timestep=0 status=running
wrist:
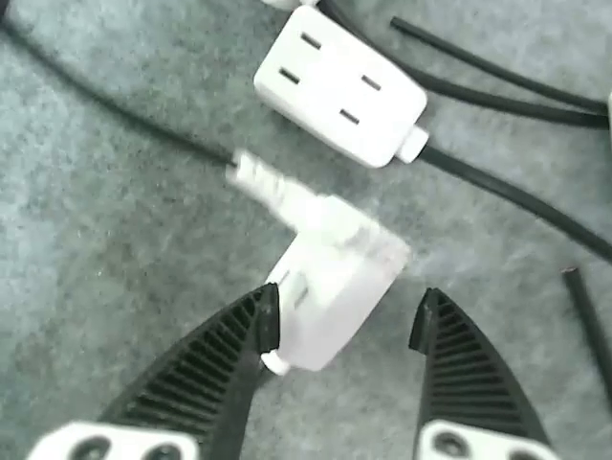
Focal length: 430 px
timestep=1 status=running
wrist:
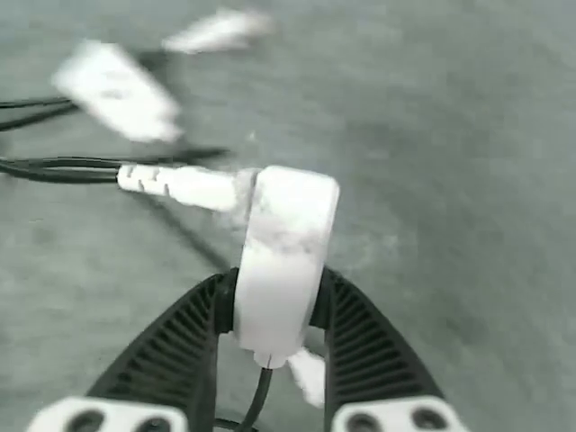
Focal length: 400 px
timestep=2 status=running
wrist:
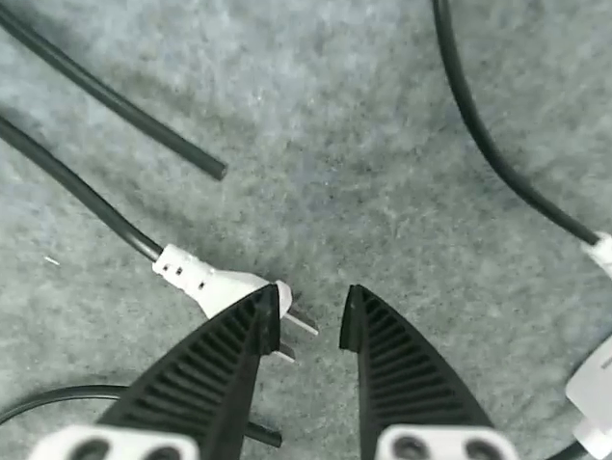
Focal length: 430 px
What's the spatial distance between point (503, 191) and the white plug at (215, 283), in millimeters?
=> approx 92 millimetres
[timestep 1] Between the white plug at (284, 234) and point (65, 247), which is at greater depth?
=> Point (65, 247) is farther.
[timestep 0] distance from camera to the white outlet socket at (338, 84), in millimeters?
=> Around 129 millimetres.
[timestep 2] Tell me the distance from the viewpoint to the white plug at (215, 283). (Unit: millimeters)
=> Depth: 126 millimetres.
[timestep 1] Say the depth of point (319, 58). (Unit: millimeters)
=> Its depth is about 244 millimetres.
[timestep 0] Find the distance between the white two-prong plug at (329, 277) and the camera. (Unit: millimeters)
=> About 125 millimetres from the camera.
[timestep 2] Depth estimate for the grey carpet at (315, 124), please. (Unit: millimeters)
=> 128 millimetres or so.
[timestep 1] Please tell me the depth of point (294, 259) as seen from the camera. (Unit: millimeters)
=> Maybe 118 millimetres.
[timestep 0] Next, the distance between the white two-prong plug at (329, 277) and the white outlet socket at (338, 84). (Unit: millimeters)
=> I'd say 58 millimetres.
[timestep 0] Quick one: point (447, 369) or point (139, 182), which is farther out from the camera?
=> Point (139, 182), by depth.
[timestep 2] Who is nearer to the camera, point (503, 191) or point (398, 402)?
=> The closer one is point (398, 402).
